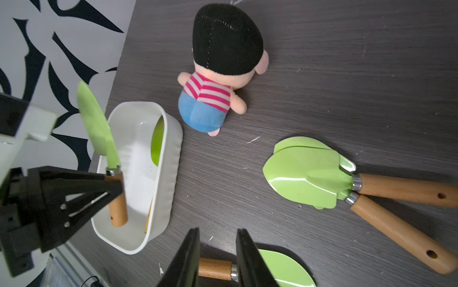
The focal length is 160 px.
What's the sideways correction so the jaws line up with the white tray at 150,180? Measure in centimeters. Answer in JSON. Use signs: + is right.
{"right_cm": -15.7}
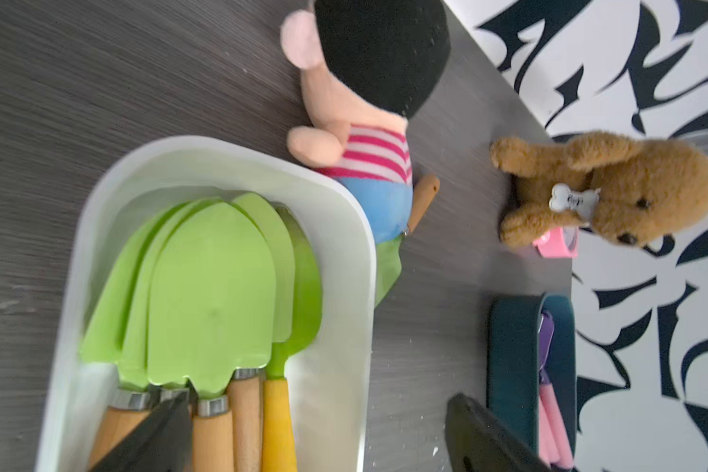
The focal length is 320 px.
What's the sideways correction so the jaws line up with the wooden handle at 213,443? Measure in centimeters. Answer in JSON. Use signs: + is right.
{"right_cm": -5.3}
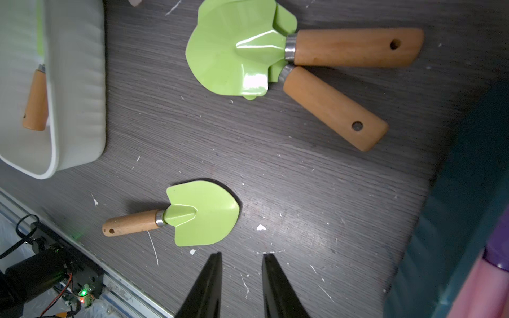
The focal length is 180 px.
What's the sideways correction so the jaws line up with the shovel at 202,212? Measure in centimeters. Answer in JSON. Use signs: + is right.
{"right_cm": -5.2}
